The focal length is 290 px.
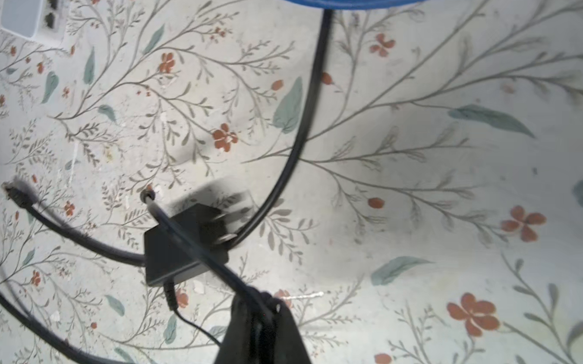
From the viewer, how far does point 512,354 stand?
150 mm

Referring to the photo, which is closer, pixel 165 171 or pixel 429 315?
pixel 429 315

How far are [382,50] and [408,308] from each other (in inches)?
5.05

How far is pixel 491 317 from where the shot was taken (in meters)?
0.151

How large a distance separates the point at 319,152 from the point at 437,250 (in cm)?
7.7

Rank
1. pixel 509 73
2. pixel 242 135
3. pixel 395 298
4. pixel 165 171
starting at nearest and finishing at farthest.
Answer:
pixel 509 73 → pixel 395 298 → pixel 242 135 → pixel 165 171

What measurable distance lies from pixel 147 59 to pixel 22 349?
1.035 ft

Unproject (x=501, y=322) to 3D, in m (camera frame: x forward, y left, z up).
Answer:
(0.150, -0.096, -0.060)

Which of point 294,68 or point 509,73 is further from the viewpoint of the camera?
point 294,68

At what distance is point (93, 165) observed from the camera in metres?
0.240

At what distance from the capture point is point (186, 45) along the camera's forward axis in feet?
0.656

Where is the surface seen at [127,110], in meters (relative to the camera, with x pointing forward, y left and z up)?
(0.224, 0.136, 0.056)

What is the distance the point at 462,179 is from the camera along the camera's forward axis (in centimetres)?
15.1

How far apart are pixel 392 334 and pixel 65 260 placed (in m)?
0.282

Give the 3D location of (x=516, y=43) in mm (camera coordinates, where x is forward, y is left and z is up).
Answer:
(139, -102, 60)

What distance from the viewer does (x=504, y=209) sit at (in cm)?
14.6

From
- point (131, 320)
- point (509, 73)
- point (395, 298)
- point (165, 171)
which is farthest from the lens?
point (131, 320)

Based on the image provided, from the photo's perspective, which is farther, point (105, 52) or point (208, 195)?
point (105, 52)

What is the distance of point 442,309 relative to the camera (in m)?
0.158

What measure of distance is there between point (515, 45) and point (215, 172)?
0.174 m

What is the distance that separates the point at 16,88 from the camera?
0.276 meters

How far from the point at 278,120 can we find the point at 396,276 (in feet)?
0.344

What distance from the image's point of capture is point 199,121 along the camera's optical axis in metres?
0.200
